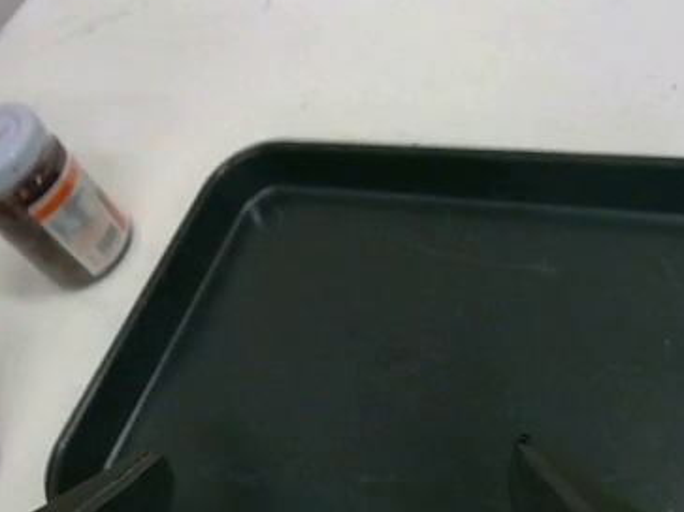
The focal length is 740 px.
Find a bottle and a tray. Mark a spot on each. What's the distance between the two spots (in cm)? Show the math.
Bottle: pixel (2, 162), depth ≈ 37.7 cm
Tray: pixel (357, 319), depth ≈ 37.3 cm
Offset across the image ≈ 19.9 cm
Depth offset = 37.7 − 37.3 = 0.4 cm
Distance = √(offset across the image² + depth offset²) = √(19.9² + 0.4²) = 19.9 cm
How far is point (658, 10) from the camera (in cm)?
41.4
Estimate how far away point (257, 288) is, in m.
0.41
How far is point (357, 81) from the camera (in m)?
0.47
